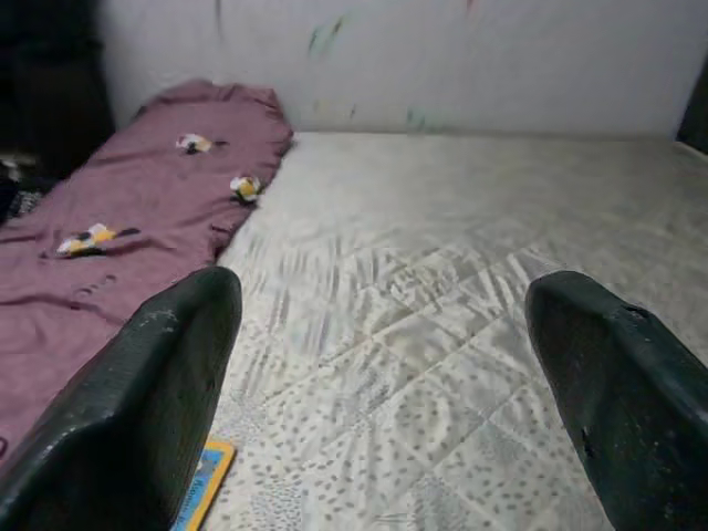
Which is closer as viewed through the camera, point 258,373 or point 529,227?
point 258,373

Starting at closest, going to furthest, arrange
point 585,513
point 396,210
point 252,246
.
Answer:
point 585,513 < point 252,246 < point 396,210

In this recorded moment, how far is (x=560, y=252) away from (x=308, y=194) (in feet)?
1.787

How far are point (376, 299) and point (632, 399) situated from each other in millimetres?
644

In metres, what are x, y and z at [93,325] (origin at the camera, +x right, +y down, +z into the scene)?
(-0.363, 0.084, 0.620)

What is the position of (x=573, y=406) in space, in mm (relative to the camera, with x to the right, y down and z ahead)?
(40, 26, 83)

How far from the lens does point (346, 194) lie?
103.4 cm

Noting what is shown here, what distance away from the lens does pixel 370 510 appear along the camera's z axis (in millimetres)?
431

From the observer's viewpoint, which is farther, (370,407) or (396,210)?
(396,210)

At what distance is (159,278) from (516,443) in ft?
1.810

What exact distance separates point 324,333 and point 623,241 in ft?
2.050

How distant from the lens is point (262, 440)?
496 mm

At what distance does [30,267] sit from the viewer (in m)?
0.759

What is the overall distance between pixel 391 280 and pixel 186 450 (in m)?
0.680

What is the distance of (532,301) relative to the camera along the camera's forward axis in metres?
0.101

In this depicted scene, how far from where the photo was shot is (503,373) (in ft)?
1.897

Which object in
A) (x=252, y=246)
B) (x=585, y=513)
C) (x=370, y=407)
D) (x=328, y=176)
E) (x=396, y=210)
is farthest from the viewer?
(x=328, y=176)

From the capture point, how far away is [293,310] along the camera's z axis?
683 mm

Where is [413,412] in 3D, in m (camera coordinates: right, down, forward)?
(0.065, 0.172, 0.527)

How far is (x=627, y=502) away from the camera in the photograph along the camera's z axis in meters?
0.068

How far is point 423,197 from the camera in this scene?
40.37 inches

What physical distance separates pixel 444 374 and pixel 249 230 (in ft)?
1.628

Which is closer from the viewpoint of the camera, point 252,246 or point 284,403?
point 284,403
